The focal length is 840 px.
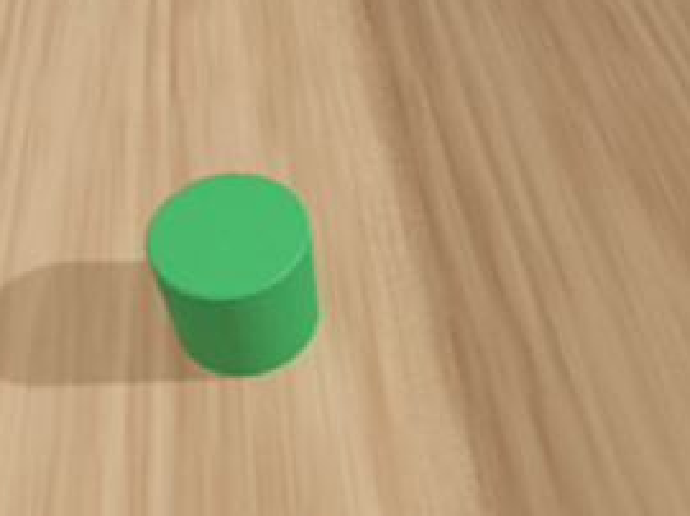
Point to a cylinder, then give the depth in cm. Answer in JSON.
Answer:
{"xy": [236, 272], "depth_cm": 23.8}

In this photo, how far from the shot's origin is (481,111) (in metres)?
0.340

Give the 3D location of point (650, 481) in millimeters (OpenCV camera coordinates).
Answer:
(90, 66, 242)

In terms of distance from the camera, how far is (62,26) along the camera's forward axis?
38.3 cm

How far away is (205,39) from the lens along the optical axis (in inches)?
14.73

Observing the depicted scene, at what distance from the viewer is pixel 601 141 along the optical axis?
327 mm

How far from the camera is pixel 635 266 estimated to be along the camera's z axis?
0.289m

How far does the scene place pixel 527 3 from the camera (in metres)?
0.381

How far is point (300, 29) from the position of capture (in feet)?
1.234

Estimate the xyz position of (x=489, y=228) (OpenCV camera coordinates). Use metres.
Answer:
(0.052, -0.011, 0.302)

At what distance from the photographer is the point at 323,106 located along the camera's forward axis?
34.5 centimetres
